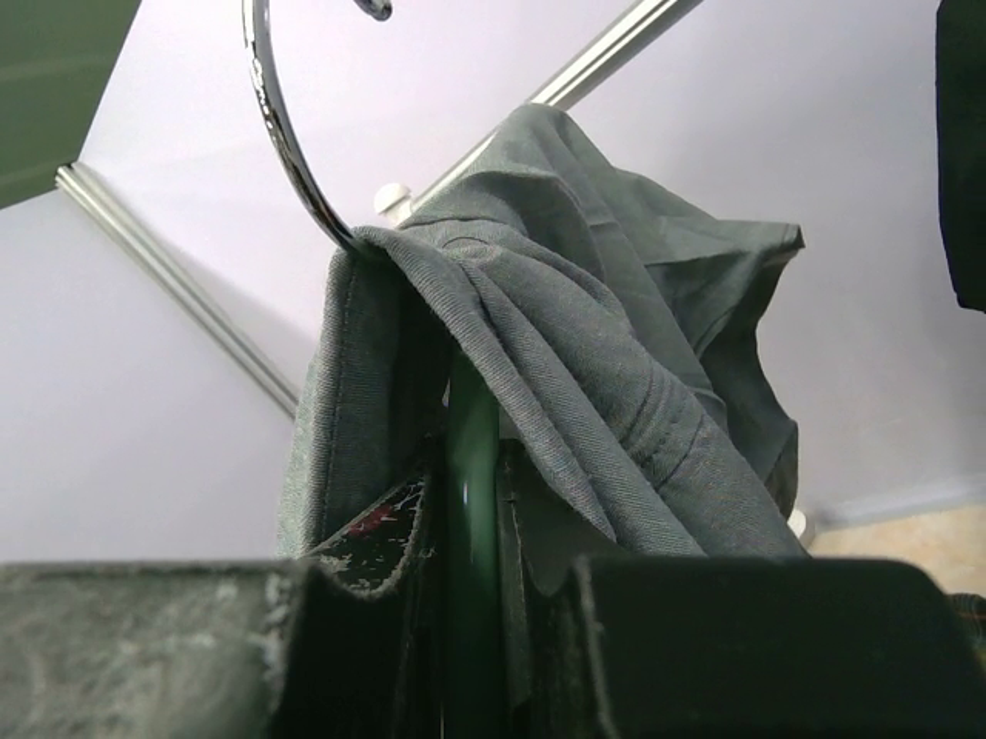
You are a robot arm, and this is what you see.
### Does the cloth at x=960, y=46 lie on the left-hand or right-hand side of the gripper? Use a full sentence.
In this image, the cloth at x=960, y=46 sits on the gripper's right.

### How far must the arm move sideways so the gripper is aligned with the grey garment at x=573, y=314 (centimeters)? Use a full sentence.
In the left-right direction, the grey garment at x=573, y=314 is displaced from the claw by 2.1 centimeters right.

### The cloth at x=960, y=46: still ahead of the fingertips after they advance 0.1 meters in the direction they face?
yes

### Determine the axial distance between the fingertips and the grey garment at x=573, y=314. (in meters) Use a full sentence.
The fingertips would come level with the grey garment at x=573, y=314 after a forward move of 0.013 meters.

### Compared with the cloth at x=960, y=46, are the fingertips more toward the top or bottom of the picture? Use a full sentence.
The fingertips are closer to the bottom edge than the cloth at x=960, y=46.

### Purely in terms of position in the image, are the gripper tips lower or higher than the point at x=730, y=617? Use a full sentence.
The gripper tips are higher in the image.

